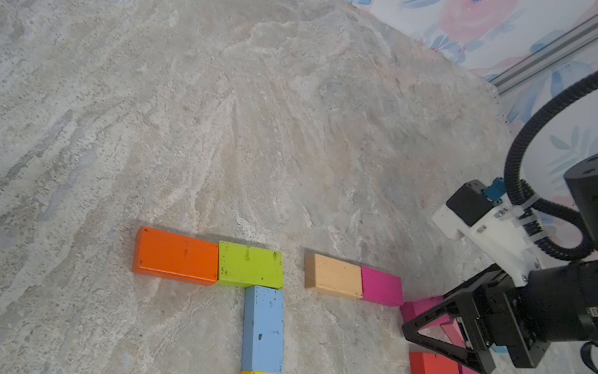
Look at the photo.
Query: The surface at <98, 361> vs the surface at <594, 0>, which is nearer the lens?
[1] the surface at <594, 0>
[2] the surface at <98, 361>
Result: [2] the surface at <98, 361>
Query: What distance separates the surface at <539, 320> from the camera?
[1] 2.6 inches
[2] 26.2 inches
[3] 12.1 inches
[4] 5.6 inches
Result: [3] 12.1 inches
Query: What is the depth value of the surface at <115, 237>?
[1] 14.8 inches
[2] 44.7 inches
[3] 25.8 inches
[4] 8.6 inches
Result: [4] 8.6 inches
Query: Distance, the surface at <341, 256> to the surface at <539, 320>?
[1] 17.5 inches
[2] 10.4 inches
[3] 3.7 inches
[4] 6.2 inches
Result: [4] 6.2 inches
